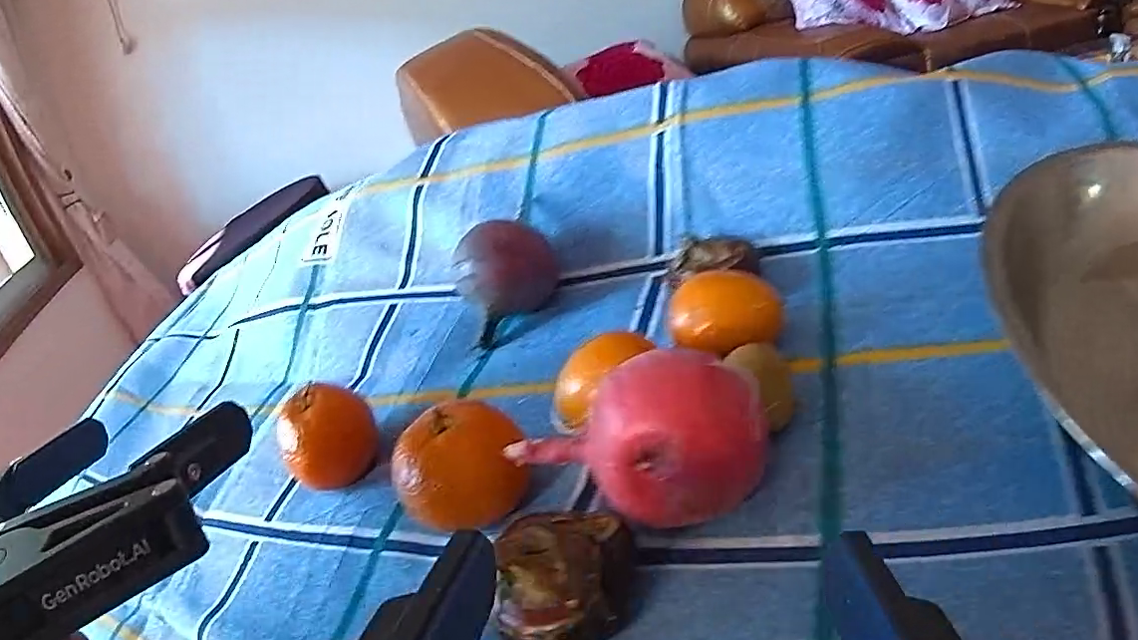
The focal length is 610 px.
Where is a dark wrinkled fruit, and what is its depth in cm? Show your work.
Position in the image: (508, 268)
Edges: (462, 294), (555, 256)
Size in pixels = sqrt((555 - 462)^2 + (294 - 256)^2) = 100 px
Physical size ≈ 4.8 cm
Distance from the camera = focal length * physical size / size in pixels = 610 * 4.8 / 100 = 29.3 cm
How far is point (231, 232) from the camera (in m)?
1.667
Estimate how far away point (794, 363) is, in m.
0.222
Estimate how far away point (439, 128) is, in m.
1.152
